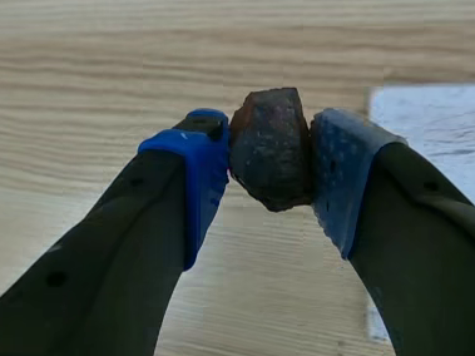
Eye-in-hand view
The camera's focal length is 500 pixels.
The dark reddish-brown mineral — real length?
33 millimeters

How wide must the gripper open to fit around the dark reddish-brown mineral?
22 millimeters

What distance separates the dark reddish-brown mineral from the camera?
131 millimeters

